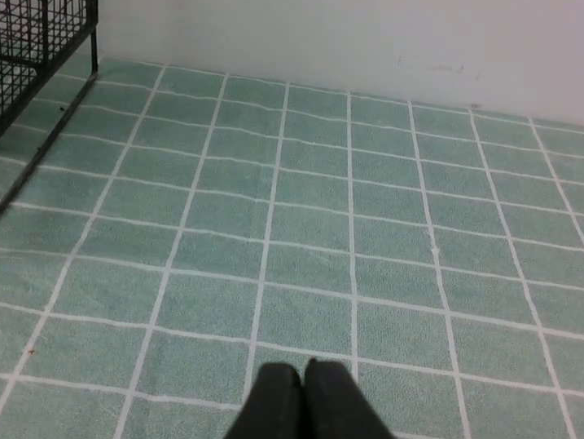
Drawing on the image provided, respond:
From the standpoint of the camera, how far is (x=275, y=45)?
584mm

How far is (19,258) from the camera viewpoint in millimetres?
397

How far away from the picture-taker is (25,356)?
13.56 inches

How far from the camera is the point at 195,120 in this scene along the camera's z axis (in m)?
0.54

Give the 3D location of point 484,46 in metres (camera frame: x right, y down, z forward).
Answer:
(0.149, -0.135, 0.580)

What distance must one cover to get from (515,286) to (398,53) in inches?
9.03

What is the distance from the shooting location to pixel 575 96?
60.3cm

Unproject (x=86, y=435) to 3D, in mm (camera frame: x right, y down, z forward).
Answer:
(-88, 92, 314)

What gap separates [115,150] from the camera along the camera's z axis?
49.1cm

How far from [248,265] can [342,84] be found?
23.8 cm

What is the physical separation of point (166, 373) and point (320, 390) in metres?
0.26

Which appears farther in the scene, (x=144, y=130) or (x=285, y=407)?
(x=144, y=130)

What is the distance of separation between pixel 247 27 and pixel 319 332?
286mm

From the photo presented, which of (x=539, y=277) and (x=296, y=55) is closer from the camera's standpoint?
(x=539, y=277)

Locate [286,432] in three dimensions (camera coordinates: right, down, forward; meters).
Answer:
(-0.001, 0.026, 0.090)

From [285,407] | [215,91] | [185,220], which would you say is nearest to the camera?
[285,407]

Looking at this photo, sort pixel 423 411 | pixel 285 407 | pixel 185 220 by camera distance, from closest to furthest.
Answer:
1. pixel 285 407
2. pixel 423 411
3. pixel 185 220

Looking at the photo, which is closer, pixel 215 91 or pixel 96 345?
pixel 96 345

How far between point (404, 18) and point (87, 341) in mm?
351

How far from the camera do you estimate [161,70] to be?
0.59 metres

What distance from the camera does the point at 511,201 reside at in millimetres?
511

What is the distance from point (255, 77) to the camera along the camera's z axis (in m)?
0.60

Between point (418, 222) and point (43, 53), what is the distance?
0.28 meters
